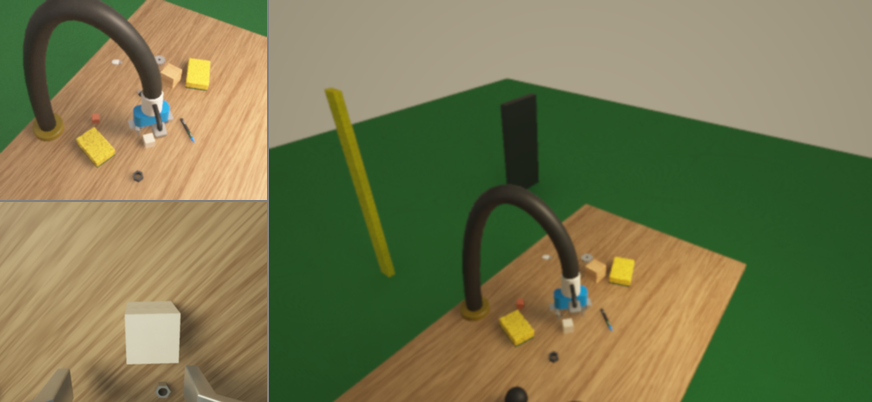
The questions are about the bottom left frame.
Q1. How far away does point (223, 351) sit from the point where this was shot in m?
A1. Around 0.130 m.

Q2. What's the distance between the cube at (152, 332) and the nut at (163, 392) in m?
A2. Around 0.063 m.

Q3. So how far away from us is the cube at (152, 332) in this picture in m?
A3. Around 0.098 m.

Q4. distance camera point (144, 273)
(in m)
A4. Around 0.119 m.

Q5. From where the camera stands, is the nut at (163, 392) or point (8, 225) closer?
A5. Point (8, 225).

